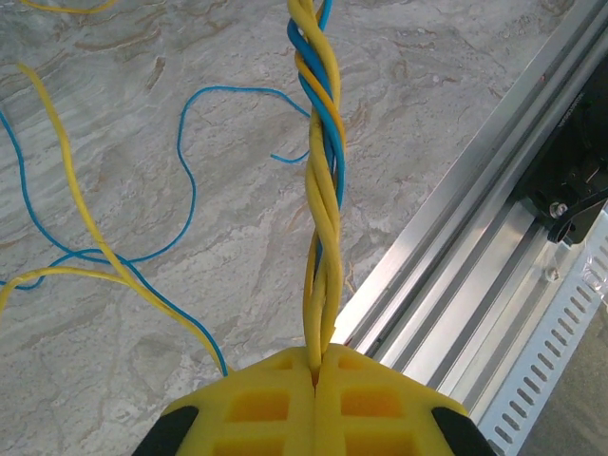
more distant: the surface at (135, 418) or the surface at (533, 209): The surface at (533, 209)
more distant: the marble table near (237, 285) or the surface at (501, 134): The surface at (501, 134)
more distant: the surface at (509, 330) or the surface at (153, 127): The surface at (509, 330)
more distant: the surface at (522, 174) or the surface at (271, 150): The surface at (522, 174)
